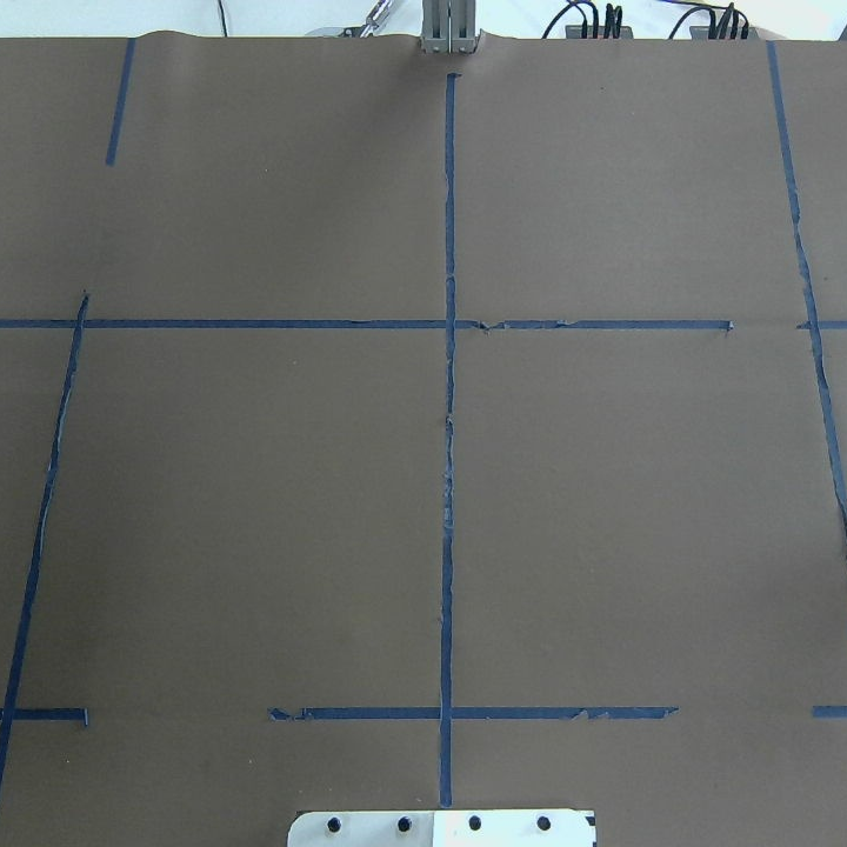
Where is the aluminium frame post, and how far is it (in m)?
(448, 26), 0.990 m
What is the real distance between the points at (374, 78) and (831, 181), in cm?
56.9
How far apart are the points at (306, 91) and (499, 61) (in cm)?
24.4
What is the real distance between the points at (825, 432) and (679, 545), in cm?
20.3
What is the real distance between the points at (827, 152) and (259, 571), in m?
0.813
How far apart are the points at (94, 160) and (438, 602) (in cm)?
66.5
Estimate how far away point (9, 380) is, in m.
0.866
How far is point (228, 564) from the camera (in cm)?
80.6
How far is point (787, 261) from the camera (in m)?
0.933
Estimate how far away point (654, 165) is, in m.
0.975
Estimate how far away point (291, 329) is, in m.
0.897
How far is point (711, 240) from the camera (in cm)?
93.7
